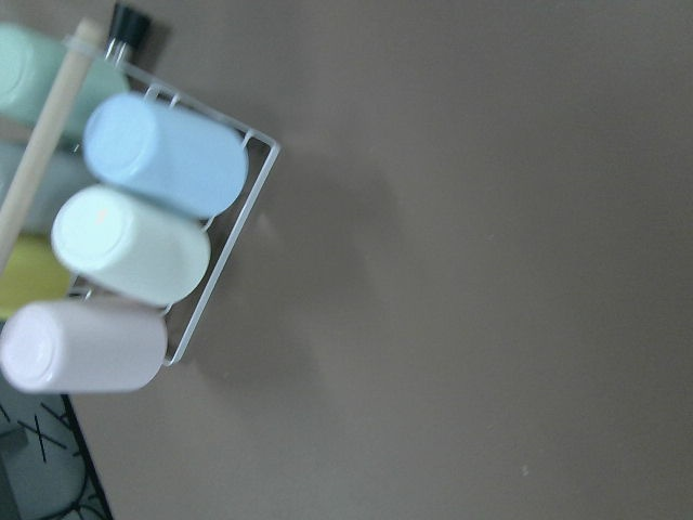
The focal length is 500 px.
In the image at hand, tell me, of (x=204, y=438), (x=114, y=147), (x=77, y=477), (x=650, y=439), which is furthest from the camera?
(x=77, y=477)

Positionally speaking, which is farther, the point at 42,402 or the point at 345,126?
the point at 42,402

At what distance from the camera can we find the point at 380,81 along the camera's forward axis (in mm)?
427

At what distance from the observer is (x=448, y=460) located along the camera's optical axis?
0.420 metres

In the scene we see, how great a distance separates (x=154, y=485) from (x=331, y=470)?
17.4 cm

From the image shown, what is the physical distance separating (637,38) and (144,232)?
1.279ft

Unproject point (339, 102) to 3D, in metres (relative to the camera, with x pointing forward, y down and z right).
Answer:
(0.435, -0.139, -0.007)

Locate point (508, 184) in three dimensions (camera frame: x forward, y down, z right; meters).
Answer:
(0.408, -0.063, 0.131)

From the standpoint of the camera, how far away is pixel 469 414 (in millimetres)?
416

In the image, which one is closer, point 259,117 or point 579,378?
point 579,378

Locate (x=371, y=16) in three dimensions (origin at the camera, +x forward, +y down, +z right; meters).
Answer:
(0.428, -0.209, 0.021)

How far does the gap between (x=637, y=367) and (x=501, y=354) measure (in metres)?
0.102

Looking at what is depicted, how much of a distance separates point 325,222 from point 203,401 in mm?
200

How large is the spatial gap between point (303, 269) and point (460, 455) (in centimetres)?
20.5

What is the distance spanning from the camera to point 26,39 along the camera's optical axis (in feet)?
1.115

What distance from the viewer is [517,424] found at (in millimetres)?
409

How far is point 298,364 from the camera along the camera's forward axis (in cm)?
44.5

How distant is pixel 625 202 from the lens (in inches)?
15.40

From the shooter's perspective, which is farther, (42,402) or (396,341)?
(42,402)

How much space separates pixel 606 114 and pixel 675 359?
0.196m

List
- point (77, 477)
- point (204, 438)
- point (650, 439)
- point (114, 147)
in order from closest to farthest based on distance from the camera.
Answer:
point (114, 147) → point (650, 439) → point (204, 438) → point (77, 477)

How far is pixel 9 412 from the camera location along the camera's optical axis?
132.0 centimetres

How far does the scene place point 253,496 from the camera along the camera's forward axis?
454 mm
